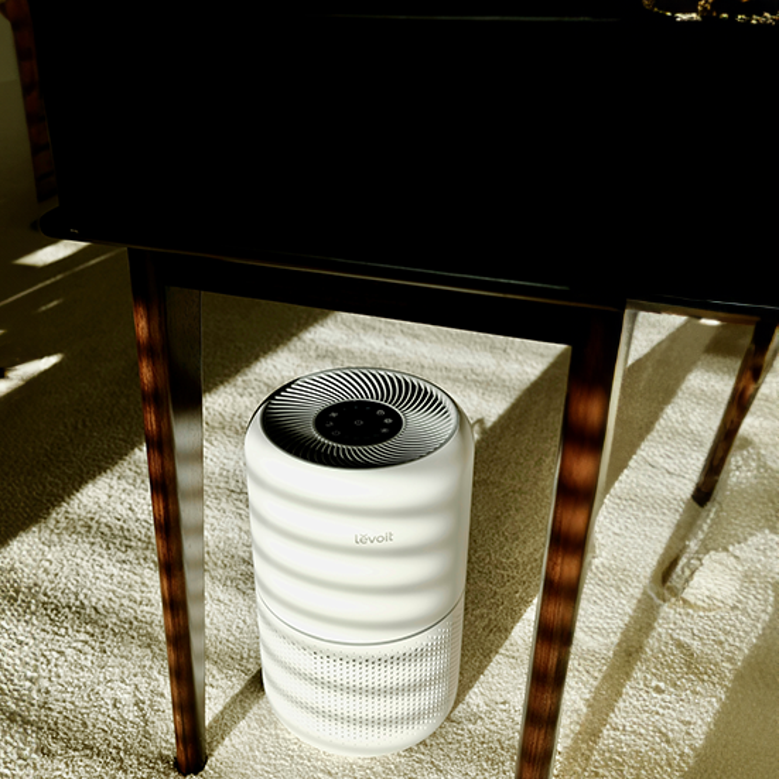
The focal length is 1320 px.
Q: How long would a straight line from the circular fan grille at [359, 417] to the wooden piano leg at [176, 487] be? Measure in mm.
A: Around 191 millimetres.
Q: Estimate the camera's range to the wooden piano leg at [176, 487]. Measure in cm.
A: Around 125.0 centimetres.
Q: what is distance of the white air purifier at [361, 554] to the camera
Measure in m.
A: Around 1.237 metres.
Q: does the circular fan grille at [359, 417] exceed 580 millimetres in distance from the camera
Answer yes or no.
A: Yes.
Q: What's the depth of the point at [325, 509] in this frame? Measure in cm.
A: Around 122.2 centimetres.
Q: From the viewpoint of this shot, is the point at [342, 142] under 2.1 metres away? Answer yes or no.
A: Yes.
